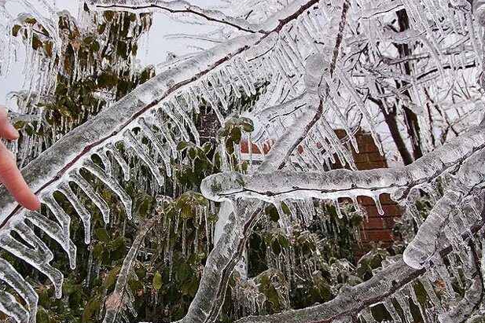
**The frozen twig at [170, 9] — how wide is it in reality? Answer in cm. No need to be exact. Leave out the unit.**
2

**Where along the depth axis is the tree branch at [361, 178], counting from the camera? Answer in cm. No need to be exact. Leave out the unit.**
69

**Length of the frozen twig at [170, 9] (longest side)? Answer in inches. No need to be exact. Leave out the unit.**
12

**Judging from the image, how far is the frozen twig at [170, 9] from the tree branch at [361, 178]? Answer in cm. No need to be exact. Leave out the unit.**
46

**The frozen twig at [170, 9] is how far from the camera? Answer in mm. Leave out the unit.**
893

